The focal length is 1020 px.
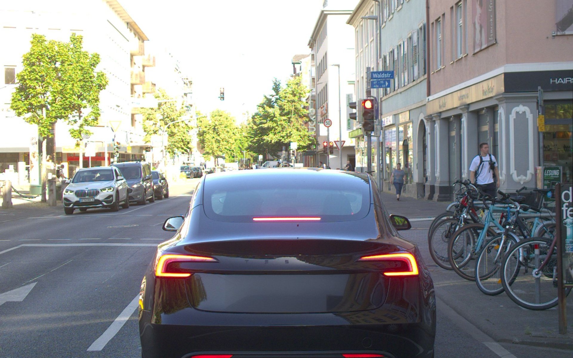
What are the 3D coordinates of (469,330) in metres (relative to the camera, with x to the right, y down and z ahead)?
(1.68, 1.40, 9.30)

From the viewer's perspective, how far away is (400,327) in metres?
5.78

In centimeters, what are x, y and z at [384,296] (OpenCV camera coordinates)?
(55, 67, 568)

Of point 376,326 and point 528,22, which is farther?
point 528,22

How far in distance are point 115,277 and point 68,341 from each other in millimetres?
5004

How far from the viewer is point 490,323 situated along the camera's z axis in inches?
379

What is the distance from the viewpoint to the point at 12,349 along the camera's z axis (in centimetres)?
838

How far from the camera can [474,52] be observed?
32773mm

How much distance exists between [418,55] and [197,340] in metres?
40.2

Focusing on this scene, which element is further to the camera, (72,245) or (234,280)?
(72,245)

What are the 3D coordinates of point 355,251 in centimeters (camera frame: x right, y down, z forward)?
(40, 42, 577)

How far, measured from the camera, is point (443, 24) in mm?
38652

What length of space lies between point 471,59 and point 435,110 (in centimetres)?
765

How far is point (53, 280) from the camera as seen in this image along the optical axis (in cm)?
1334

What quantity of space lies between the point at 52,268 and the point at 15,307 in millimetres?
4042

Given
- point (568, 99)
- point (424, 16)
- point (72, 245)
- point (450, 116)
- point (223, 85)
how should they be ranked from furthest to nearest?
point (223, 85) → point (424, 16) → point (450, 116) → point (568, 99) → point (72, 245)

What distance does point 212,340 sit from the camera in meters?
5.72

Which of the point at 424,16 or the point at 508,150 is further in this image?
the point at 424,16

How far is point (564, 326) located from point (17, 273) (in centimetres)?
819

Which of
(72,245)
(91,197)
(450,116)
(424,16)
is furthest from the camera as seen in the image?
(424,16)

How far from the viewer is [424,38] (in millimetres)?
42347

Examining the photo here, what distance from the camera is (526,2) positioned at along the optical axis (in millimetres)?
27132

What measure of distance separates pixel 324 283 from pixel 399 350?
57cm
